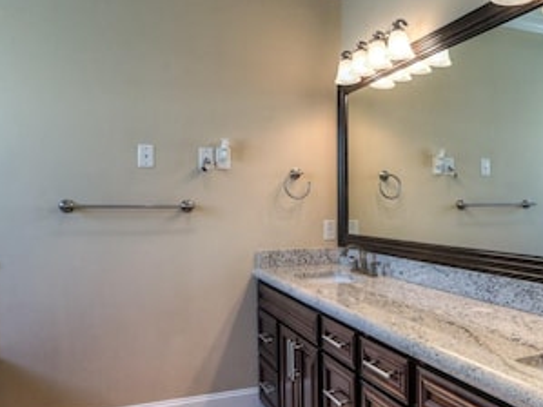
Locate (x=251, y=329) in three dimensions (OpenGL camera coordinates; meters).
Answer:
(-0.09, -0.71, -3.17)

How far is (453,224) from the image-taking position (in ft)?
7.30

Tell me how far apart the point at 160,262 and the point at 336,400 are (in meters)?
1.36

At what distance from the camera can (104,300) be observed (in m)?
2.97

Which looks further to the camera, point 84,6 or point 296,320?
point 84,6

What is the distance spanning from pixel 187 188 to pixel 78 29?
3.04ft

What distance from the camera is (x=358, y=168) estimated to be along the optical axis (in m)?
3.07

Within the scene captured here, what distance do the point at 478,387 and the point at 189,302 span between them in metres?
2.08

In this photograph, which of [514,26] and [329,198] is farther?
[329,198]

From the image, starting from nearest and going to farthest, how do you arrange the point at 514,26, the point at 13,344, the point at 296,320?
the point at 514,26
the point at 296,320
the point at 13,344

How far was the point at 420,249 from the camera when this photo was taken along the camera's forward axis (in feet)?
7.99

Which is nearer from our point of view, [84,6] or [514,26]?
[514,26]

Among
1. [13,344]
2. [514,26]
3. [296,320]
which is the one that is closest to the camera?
[514,26]

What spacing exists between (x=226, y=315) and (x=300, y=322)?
835 millimetres

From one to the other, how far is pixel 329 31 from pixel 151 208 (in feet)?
4.72

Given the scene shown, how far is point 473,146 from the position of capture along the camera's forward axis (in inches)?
83.5

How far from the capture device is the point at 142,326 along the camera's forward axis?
3.01 m

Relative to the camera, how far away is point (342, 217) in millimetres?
3239

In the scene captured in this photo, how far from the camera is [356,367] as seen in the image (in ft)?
6.05

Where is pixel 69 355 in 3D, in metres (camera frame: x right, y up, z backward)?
(-0.96, -0.75, -2.93)

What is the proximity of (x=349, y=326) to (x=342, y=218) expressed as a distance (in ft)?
4.61

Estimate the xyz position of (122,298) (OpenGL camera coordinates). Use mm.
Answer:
(-728, -487, -2989)

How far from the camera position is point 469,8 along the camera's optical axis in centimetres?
206
